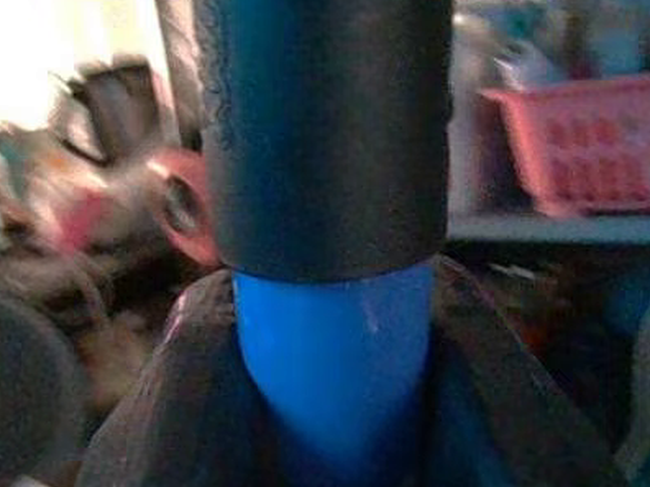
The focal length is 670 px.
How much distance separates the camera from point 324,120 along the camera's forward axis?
0.185 ft

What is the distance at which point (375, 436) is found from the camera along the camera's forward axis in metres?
0.067

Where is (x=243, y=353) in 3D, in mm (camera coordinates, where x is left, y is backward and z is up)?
(9, -68, -11)

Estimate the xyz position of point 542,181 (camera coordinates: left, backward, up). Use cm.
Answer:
(-21.2, -66.4, 6.1)

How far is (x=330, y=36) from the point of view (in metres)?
0.055

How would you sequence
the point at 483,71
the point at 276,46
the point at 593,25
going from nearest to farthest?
1. the point at 276,46
2. the point at 483,71
3. the point at 593,25

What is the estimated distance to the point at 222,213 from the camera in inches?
2.45

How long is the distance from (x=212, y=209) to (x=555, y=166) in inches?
24.78

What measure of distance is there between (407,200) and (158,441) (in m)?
0.031

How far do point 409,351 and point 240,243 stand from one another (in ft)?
0.065

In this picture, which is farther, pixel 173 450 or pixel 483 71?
pixel 483 71

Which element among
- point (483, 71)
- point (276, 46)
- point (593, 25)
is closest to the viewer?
point (276, 46)

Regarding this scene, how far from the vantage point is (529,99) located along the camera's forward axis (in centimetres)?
63.0

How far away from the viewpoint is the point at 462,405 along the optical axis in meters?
0.066

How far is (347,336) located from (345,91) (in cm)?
2.2

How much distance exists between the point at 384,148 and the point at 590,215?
0.647 meters

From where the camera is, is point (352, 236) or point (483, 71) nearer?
point (352, 236)

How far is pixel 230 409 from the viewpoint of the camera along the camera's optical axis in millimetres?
62

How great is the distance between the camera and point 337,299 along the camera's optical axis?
0.060 m

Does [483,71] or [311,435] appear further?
[483,71]

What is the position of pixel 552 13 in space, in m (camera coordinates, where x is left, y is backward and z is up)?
(-0.316, -0.950, 0.320)

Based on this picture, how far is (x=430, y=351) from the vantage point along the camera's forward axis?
2.83 inches
